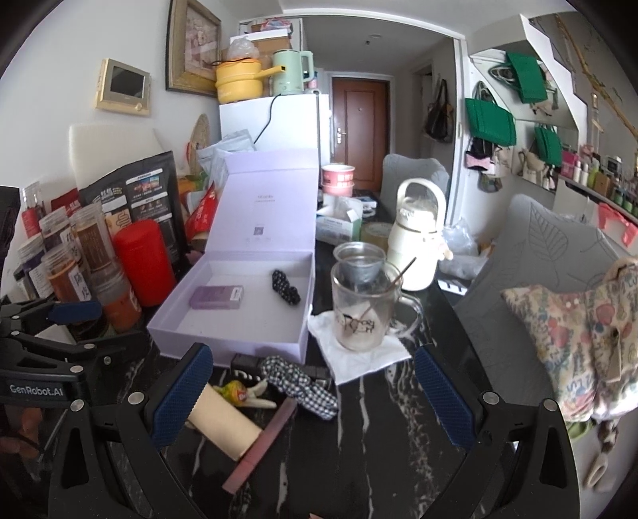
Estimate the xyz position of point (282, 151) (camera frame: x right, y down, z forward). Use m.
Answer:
(-0.070, -0.271, 0.504)

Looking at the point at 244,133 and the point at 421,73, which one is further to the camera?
the point at 421,73

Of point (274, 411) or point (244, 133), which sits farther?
point (244, 133)

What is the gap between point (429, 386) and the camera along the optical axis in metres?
0.089

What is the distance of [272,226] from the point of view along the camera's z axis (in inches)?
18.52

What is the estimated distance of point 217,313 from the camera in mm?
388

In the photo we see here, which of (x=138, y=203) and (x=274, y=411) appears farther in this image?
(x=138, y=203)

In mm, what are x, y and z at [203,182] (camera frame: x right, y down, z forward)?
(-347, -284, 685)

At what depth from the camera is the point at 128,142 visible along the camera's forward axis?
1.540 ft

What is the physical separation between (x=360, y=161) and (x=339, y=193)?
3500 mm

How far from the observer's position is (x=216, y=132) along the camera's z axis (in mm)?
1050

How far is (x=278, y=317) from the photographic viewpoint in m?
0.381

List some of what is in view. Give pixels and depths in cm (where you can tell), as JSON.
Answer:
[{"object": "open lilac box", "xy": [191, 339]}, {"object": "glass mug", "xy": [365, 308]}, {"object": "gold box", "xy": [225, 425], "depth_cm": 19.0}, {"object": "pink stick", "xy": [261, 445], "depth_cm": 20.1}, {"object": "small purple carton", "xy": [217, 298], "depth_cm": 39.9}, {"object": "checkered scrunchie", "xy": [299, 379], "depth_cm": 23.6}]

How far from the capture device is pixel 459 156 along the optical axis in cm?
152.0

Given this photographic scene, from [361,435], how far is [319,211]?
492 mm

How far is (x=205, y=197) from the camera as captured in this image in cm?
55.4

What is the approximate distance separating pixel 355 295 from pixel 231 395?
0.563 ft

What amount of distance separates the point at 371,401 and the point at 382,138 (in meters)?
4.025
